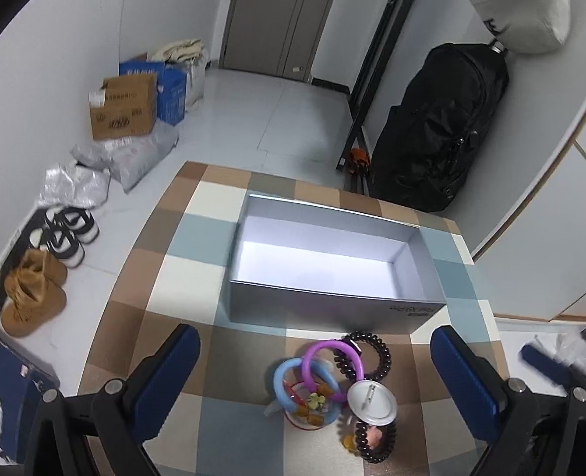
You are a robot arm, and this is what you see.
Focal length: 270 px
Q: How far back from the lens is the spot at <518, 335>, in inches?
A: Its depth is about 30.8 inches.
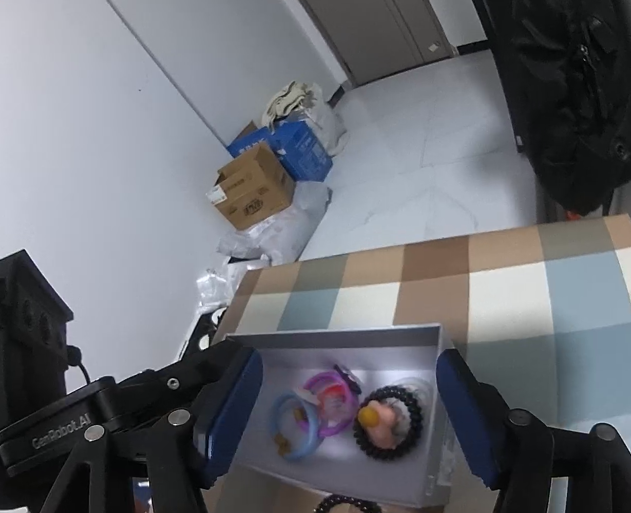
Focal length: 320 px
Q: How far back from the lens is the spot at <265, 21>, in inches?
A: Its depth is about 63.6 inches.
